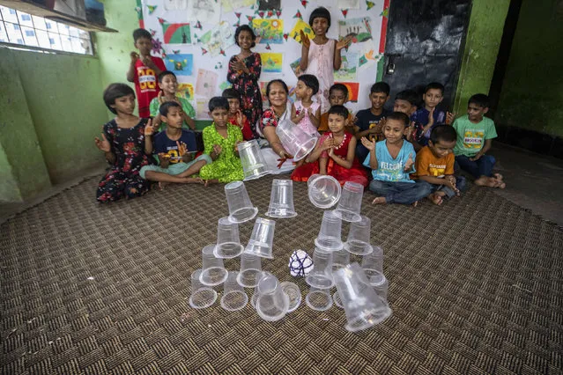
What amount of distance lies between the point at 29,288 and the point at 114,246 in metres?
0.51

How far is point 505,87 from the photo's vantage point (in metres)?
5.50

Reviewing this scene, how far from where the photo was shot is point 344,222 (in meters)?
2.44

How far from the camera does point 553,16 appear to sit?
4.55 metres

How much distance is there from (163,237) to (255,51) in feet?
8.90

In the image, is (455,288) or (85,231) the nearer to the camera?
(455,288)

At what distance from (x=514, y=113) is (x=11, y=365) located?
697 cm

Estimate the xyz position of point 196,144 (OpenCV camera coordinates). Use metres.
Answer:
(-0.94, -0.47, 3.27)

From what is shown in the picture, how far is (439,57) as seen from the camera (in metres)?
3.70

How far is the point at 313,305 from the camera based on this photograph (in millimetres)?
1561

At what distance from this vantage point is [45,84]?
3.12m

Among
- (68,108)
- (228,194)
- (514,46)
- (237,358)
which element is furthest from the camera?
(514,46)

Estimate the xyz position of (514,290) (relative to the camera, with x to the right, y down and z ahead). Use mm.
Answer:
(1325, 590, 1688)

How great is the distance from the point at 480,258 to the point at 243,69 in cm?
312

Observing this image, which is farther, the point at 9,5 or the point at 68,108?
the point at 68,108

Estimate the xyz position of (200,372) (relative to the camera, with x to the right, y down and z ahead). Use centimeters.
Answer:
(-33, 77, 122)

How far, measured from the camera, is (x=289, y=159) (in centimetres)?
349

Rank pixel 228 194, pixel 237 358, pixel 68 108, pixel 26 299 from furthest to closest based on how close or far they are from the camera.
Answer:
pixel 68 108 → pixel 228 194 → pixel 26 299 → pixel 237 358

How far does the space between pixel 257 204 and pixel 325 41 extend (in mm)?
2272

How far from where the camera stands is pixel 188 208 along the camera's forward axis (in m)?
2.65

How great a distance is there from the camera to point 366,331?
1.42 m

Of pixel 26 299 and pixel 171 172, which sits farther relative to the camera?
pixel 171 172

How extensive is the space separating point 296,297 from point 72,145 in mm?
3372
